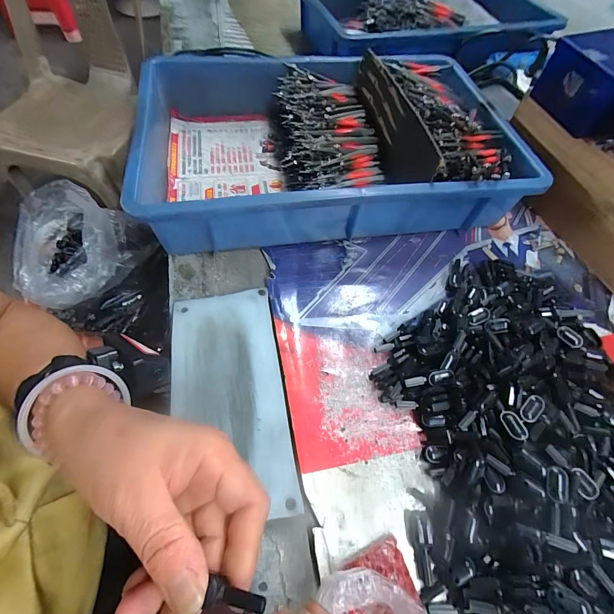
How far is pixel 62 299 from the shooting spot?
0.403 metres

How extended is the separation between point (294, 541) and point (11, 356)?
0.265m

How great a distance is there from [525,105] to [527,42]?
0.264m

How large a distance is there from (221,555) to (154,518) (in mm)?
40

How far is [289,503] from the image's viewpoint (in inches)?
9.55

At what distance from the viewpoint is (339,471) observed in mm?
261

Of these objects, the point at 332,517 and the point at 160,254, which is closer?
the point at 332,517

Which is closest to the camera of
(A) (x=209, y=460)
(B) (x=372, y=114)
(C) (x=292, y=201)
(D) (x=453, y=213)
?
(A) (x=209, y=460)

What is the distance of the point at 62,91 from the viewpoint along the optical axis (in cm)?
101.0

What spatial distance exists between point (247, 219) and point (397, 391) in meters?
0.214

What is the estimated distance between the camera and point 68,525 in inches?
10.69

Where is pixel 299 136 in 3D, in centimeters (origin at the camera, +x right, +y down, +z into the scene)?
(-0.8, -20.4, 39.0)

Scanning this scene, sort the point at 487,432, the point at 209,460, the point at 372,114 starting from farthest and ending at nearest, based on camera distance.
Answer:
the point at 372,114 > the point at 487,432 > the point at 209,460

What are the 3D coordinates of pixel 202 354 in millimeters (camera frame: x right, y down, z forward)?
(-95, 43, 297)

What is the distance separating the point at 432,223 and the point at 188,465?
0.351 metres

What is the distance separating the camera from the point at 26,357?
0.269 meters

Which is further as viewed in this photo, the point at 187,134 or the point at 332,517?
the point at 187,134

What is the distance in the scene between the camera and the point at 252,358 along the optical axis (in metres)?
0.298

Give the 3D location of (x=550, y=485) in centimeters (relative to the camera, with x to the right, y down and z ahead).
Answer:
(17.4, 12.7, 23.3)

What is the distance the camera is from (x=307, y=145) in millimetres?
377

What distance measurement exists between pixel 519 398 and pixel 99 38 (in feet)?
4.561

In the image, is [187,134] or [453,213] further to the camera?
[187,134]

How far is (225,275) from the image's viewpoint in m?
0.350
